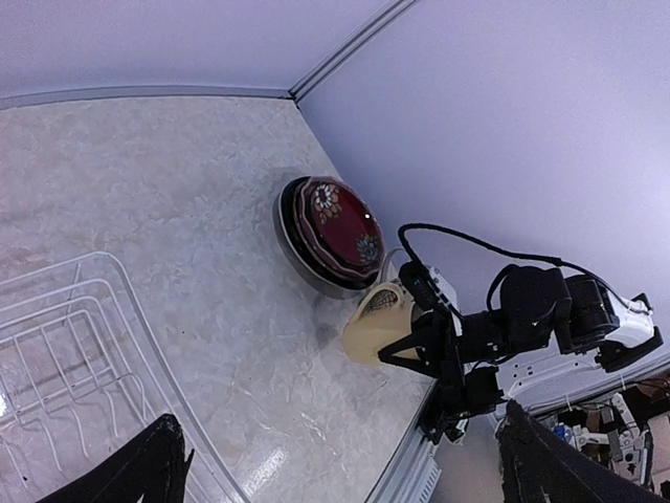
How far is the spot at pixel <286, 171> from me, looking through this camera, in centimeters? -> 67.9 cm
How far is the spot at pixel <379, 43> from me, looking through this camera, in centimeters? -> 75.8 cm
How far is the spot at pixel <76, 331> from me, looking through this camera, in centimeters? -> 30.2 cm
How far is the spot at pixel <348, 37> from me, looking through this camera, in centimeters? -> 74.8 cm
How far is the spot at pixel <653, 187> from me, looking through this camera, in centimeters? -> 54.9 cm
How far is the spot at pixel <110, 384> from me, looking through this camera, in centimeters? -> 30.5 cm
